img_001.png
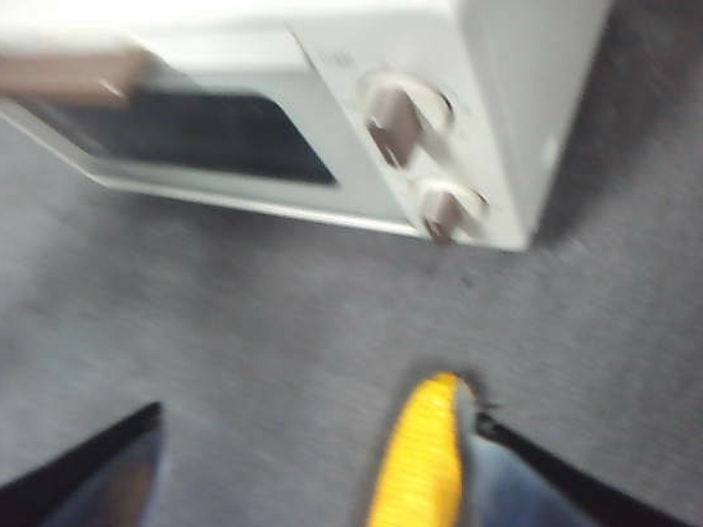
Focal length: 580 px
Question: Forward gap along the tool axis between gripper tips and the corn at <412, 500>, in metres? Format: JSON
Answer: {"answer_m": 0.117}

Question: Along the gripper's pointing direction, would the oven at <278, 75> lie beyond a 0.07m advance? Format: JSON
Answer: {"answer": true}

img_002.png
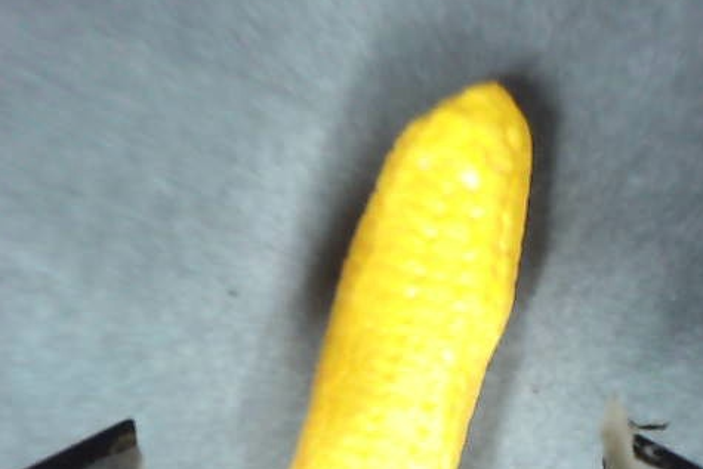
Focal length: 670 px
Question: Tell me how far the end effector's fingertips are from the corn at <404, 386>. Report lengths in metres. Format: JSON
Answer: {"answer_m": 0.012}

